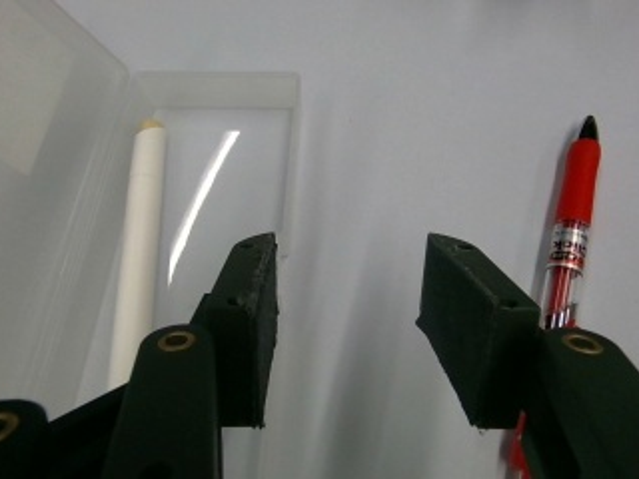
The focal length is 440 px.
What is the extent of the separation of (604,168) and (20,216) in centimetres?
21.7

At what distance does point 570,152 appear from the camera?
17.1 cm

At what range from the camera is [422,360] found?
14.7 cm

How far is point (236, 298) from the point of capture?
7.6 cm

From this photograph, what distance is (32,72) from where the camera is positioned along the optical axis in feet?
0.479

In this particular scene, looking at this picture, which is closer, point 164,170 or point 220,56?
point 164,170

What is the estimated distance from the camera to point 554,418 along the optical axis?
6.4cm

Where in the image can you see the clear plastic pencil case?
(220, 140)

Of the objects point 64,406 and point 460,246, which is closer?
point 460,246

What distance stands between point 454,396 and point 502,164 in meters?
0.095

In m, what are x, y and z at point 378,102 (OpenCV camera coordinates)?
(0.026, -0.061, 0.195)

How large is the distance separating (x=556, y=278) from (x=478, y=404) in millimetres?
89

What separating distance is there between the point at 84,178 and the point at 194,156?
0.144 ft

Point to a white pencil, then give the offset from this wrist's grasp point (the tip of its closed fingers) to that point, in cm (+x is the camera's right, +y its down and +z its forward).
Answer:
(138,240), offset (-7.5, -0.7, 4.6)

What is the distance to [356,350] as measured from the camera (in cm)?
15.0

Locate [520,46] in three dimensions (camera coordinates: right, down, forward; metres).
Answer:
(0.095, -0.092, 0.206)

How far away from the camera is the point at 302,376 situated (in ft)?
0.482

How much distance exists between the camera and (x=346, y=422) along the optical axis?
0.140m

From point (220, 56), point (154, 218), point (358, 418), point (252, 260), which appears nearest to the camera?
point (252, 260)
